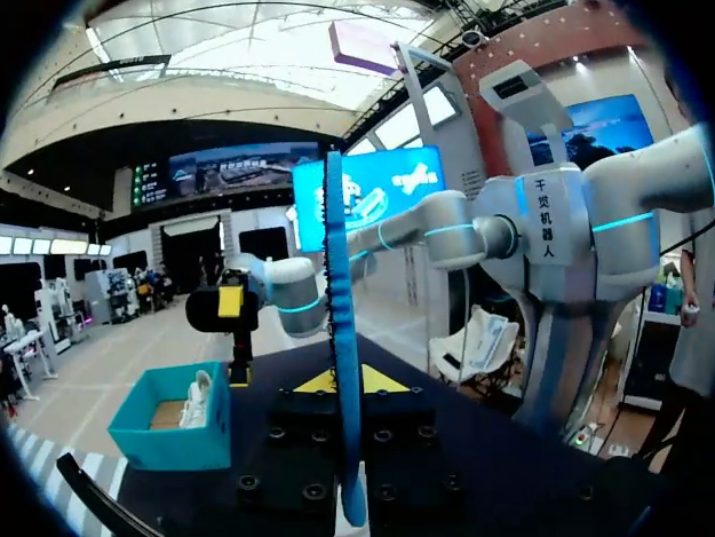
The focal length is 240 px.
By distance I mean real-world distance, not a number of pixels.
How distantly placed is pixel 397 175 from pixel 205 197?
20.985ft

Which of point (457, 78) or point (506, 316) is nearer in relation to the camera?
point (506, 316)

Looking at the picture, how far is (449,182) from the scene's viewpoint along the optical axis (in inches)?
111.33

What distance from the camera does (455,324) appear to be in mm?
2051

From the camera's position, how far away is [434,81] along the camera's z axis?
2426 millimetres

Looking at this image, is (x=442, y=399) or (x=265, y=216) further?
(x=265, y=216)

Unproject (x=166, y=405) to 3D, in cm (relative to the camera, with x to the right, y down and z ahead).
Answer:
(-65.7, 47.0, 53.4)

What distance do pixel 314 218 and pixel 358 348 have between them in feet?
3.191

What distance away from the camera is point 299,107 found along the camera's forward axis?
16.031 ft

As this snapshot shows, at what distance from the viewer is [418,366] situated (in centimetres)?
221.6

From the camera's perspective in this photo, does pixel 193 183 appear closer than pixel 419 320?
No

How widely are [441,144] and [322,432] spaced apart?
11.141 ft

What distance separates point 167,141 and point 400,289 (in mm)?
7029

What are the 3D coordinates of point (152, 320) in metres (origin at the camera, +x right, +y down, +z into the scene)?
(-5.457, 1.342, 4.634)

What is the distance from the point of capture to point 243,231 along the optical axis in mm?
6559

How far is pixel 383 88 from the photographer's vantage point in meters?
4.348

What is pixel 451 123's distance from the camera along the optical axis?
8.298 feet
